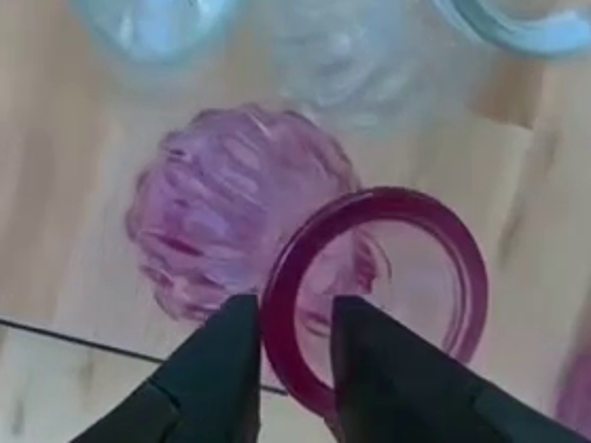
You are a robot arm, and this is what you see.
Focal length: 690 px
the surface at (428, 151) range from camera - 27.2 cm.
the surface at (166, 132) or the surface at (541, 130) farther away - The surface at (541, 130).
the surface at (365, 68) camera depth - 21.8 cm.
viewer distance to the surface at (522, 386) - 29.3 cm.
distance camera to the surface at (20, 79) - 19.4 cm.
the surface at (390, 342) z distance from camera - 8.7 cm.
